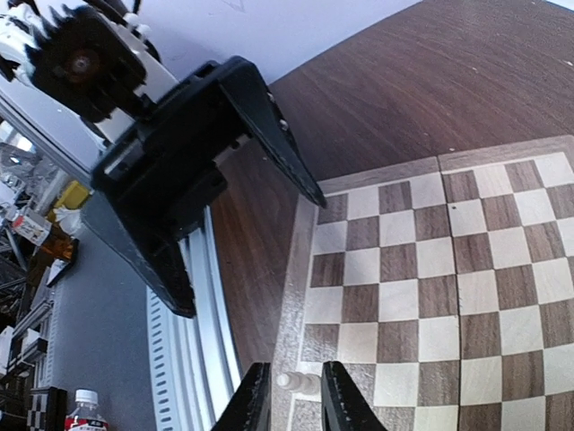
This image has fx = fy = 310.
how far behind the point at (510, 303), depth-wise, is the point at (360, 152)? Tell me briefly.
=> Depth difference is 17.8cm.
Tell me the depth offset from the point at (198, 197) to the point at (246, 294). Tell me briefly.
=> Close to 12.4cm.
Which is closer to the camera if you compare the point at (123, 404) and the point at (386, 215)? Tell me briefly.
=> The nearer one is the point at (386, 215).
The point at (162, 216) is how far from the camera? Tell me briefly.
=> 17.5cm.
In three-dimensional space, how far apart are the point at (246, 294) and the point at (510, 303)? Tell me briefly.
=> Estimated: 24.4cm.
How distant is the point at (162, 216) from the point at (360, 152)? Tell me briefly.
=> Best guess: 23.9cm.
